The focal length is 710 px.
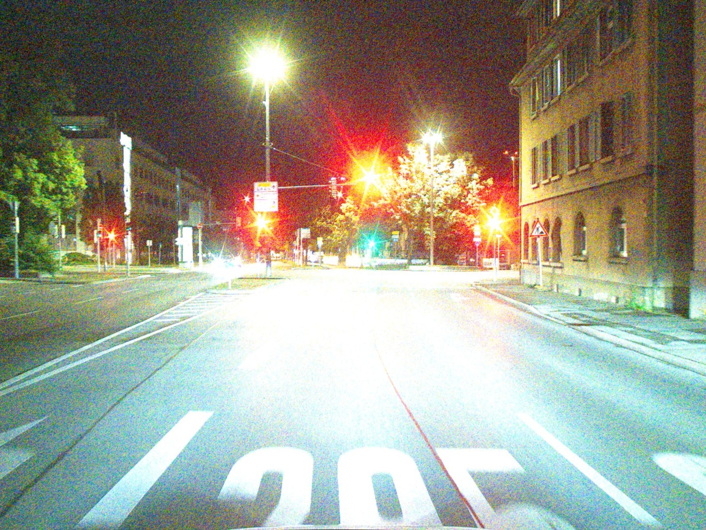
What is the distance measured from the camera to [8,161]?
43.9m

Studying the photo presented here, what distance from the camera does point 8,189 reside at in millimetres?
44819

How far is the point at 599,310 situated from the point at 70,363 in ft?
49.8

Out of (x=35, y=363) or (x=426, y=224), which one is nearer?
(x=35, y=363)

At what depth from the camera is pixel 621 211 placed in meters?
23.1

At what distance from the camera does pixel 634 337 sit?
44.7 ft

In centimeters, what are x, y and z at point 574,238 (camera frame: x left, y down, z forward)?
(-853, -97, 2770)

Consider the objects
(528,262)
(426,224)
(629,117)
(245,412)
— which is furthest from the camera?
(426,224)

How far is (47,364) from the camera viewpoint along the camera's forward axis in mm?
9651

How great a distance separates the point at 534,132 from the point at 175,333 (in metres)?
24.4

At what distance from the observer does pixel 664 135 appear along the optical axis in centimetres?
2011

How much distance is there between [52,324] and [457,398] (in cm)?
1052

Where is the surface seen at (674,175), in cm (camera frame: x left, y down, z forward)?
(-900, -240, 2018)

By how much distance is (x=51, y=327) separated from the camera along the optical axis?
14.7 meters

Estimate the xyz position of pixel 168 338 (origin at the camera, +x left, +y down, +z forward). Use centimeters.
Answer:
(344, 130, 1320)

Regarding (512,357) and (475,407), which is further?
(512,357)

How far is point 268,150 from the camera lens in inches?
1761

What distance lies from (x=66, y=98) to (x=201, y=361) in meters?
40.0

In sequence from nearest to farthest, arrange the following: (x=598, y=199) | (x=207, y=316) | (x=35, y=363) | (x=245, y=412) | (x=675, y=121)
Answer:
(x=245, y=412)
(x=35, y=363)
(x=207, y=316)
(x=675, y=121)
(x=598, y=199)

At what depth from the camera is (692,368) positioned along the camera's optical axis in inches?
416

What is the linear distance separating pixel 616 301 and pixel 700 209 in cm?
616

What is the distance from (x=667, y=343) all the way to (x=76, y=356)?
9.85m

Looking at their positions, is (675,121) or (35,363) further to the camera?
(675,121)
